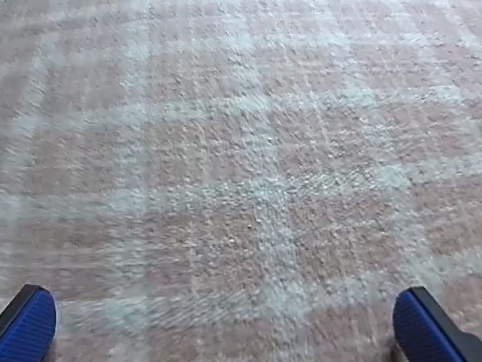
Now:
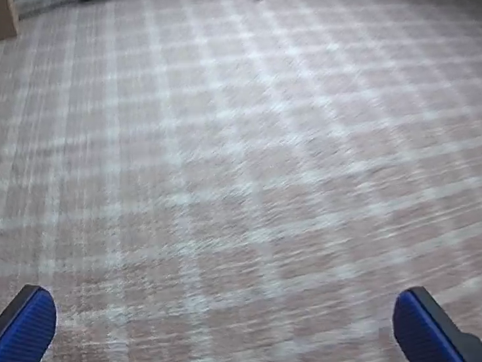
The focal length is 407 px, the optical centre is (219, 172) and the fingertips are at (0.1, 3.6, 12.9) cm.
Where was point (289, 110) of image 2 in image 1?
[399, 4]
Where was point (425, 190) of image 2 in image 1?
out of view
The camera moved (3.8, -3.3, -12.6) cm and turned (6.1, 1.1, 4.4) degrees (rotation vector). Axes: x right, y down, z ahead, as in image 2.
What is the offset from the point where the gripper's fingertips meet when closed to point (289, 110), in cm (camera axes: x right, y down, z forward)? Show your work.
Match in image 1: (399, 4)
Lens distortion: too large to triangulate
Depth by eye ≈ 35.6 cm
Right of the camera = (x − centre x) × depth / focal length = (289 − 219) × 35.6 / 407 = 6.1 cm
Down from the camera = (y − centre y) × depth / focal length = (110 − 172) × 35.6 / 407 = -5.4 cm
Offset = (right, down, depth) − fingertips = (6.1, -5.4, 35.6) − (0.1, 3.6, 12.9) = (6.0, -9.0, 22.7) cm
Between the fingers? no
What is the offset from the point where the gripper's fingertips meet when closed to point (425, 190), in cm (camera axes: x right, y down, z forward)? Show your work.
Match in image 1: out of view, so can't triangulate
Depth by eye ≈ 29.6 cm
Right of the camera ≈ 16.6 cm
Down from the camera ≈ 1.4 cm
Offset = (right, down, depth) − fingertips = (16.6, 1.4, 29.6) − (0.1, 3.6, 12.9) = (16.5, -2.2, 16.7) cm
Between the fingers? no
